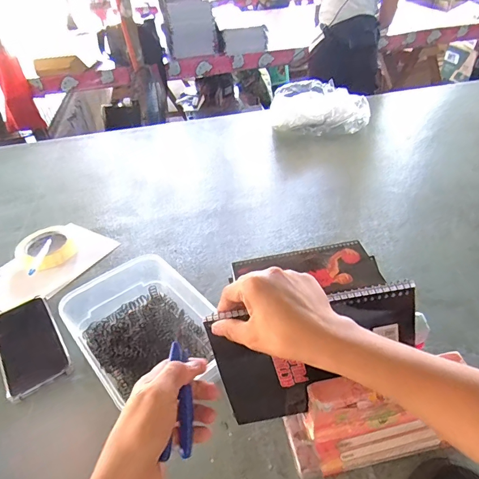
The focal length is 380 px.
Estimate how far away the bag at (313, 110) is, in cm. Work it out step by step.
Endpoints: (269, 109), (370, 109)
Real span ≈ 30.8 cm
Apparent span = 370 − 269 = 101 px
Depth = focal length × real span / apparent span = 380 × 30.8 / 101 = 115.9 cm
